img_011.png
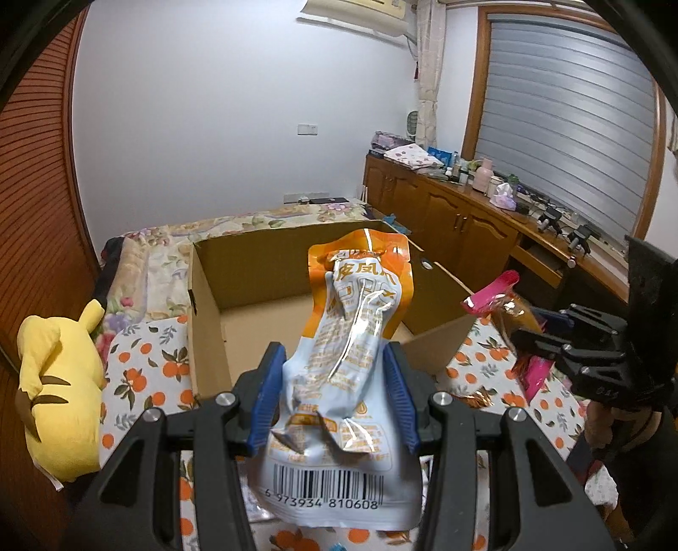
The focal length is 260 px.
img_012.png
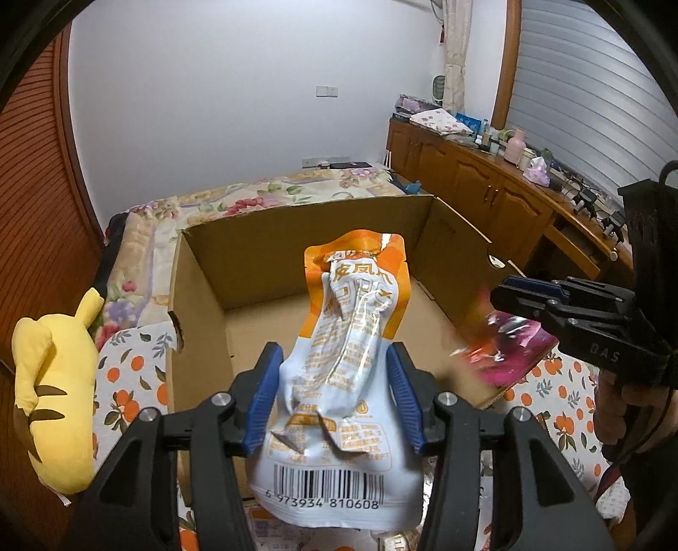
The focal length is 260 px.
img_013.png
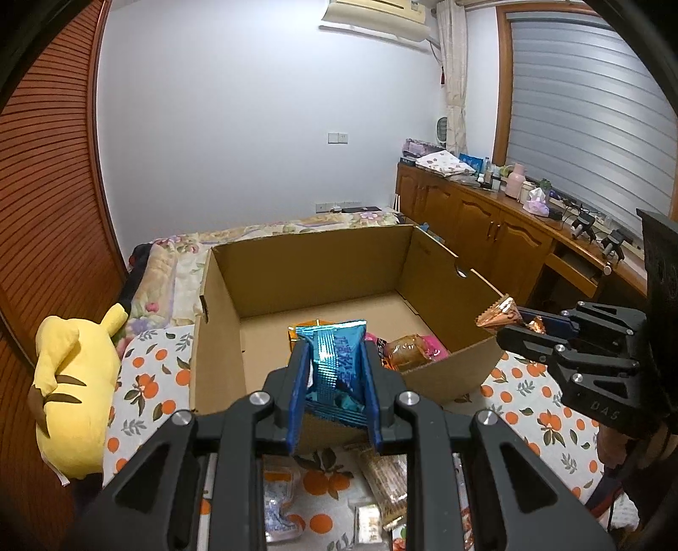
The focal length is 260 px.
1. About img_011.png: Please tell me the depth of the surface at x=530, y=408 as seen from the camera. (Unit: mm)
Around 281 mm.
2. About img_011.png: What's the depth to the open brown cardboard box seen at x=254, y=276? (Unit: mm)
It's 384 mm away.
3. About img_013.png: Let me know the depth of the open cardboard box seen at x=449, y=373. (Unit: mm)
203 mm, roughly.
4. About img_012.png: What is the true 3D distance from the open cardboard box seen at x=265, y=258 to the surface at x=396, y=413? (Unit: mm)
Estimated: 229 mm.
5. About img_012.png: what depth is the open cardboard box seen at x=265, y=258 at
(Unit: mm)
The camera is 282 mm from the open cardboard box seen at x=265, y=258.
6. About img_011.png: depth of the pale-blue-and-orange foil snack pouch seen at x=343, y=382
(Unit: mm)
Looks like 96 mm.
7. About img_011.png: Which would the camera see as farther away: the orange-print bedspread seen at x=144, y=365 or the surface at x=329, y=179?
The surface at x=329, y=179 is farther.
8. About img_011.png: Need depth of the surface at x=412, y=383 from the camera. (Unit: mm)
86 mm from the camera.
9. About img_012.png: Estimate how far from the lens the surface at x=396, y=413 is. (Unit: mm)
It's 94 mm away.
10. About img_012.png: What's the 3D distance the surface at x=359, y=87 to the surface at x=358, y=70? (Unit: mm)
roughly 151 mm
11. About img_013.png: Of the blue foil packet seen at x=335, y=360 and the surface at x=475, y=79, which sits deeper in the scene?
The surface at x=475, y=79, it's more distant.
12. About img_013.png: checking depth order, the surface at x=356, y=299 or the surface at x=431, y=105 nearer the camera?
The closer one is the surface at x=356, y=299.
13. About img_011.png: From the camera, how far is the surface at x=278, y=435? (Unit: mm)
It's roughly 84 mm from the lens.
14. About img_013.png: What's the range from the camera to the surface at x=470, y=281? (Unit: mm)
The surface at x=470, y=281 sits about 294 mm away.
